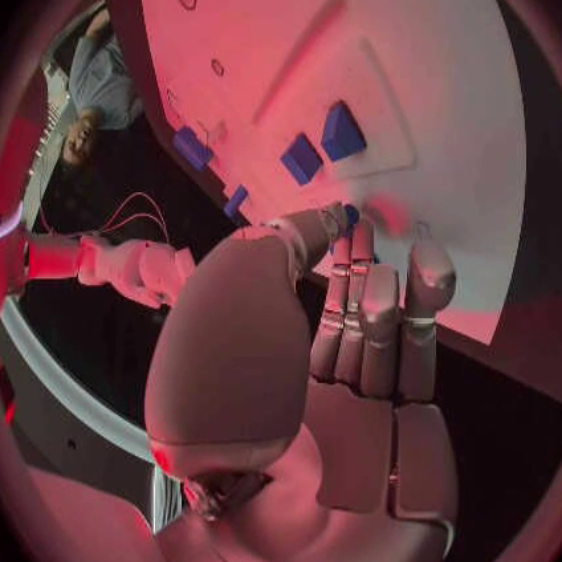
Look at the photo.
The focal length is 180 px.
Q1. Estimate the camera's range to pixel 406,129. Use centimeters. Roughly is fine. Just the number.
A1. 6

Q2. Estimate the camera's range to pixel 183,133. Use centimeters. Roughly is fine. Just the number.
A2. 21

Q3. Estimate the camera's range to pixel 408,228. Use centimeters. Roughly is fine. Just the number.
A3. 10

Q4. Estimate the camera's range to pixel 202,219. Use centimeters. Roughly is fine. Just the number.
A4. 62

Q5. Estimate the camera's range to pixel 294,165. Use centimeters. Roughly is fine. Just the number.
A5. 10

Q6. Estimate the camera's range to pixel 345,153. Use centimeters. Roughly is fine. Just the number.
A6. 7

